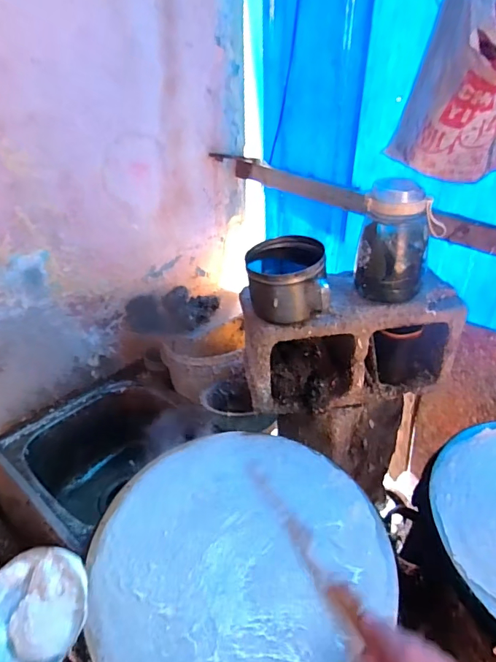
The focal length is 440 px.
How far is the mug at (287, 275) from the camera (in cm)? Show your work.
Edge pixels: (287, 235), (287, 325)
Actual span ≈ 14.8 cm
Span in the image = 325 − 235 = 90 px
Depth = focal length × actual span ÷ span in the image = 440 × 14.8 ÷ 90 = 72.4 cm
